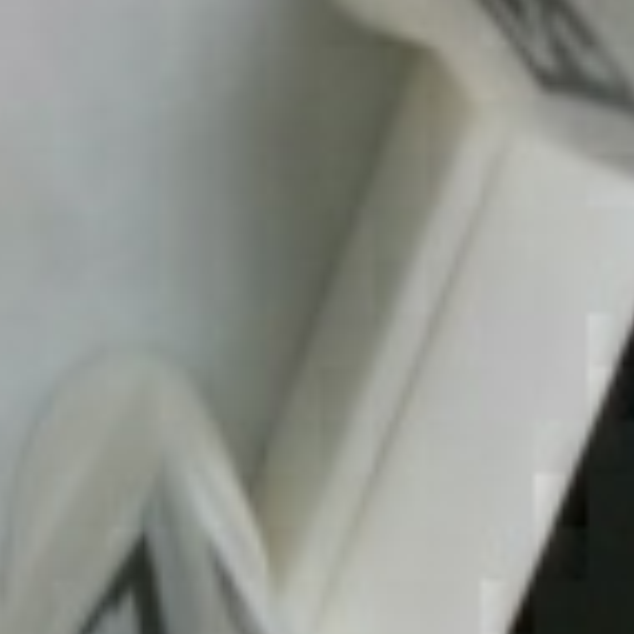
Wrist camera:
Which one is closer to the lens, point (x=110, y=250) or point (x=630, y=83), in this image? point (x=630, y=83)
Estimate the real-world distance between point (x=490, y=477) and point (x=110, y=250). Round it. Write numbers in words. five centimetres
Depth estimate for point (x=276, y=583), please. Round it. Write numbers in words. thirteen centimetres
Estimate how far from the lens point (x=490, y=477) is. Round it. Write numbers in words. thirteen centimetres
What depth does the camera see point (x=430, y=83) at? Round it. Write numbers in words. fourteen centimetres
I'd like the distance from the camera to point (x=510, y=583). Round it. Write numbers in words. thirteen centimetres
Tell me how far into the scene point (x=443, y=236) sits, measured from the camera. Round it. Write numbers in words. thirteen centimetres
